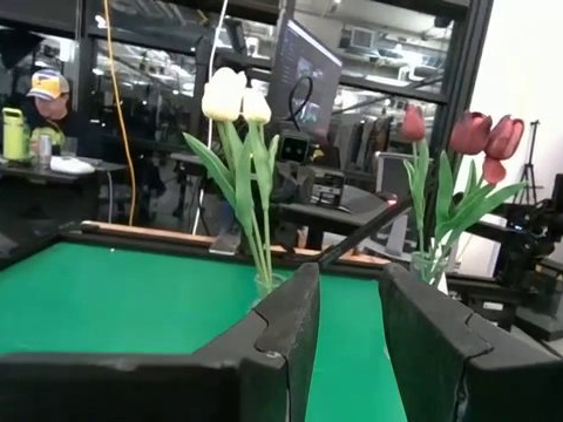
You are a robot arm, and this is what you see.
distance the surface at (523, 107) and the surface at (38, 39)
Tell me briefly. About 4.10 metres apart.
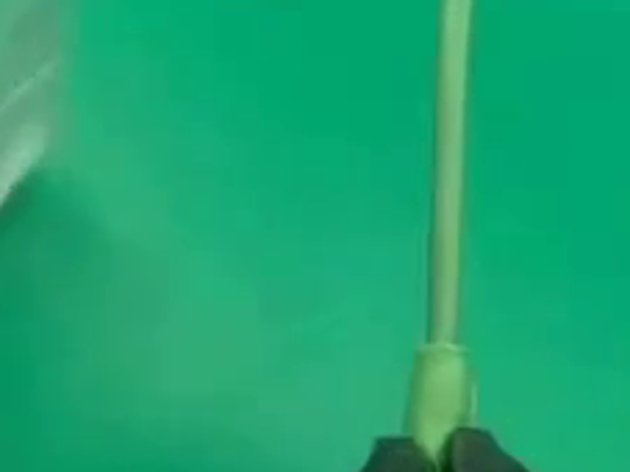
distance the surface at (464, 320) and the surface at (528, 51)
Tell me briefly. About 0.07 metres apart.
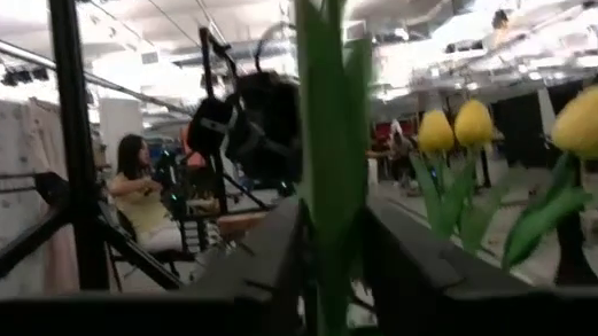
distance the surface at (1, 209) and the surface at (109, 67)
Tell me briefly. About 2.73 metres apart.
